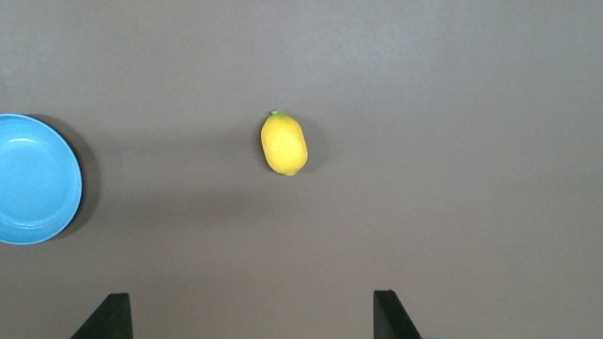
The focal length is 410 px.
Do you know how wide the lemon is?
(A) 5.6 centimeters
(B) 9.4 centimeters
(A)
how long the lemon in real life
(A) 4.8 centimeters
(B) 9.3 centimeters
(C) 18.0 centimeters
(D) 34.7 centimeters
(B)
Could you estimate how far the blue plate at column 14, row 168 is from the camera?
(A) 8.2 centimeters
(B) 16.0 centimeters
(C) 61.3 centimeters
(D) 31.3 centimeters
(C)
